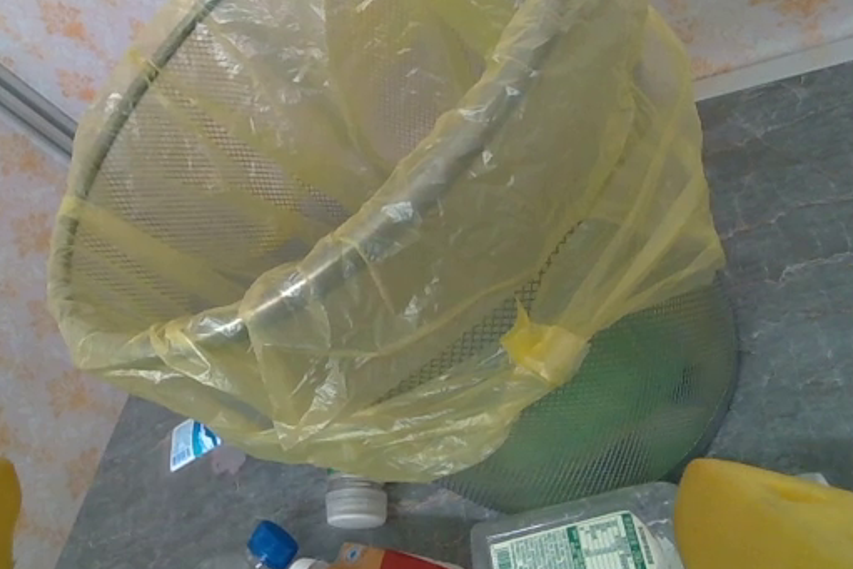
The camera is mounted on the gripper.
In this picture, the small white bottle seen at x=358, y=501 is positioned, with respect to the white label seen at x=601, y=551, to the left.
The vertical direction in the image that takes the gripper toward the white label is down.
